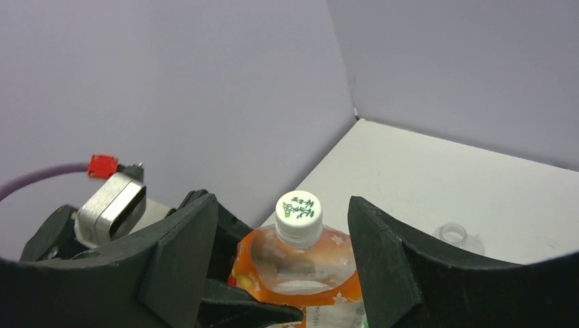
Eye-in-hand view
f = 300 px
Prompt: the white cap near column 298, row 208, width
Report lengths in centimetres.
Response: 2.8

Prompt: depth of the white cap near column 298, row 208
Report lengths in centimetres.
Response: 19.0

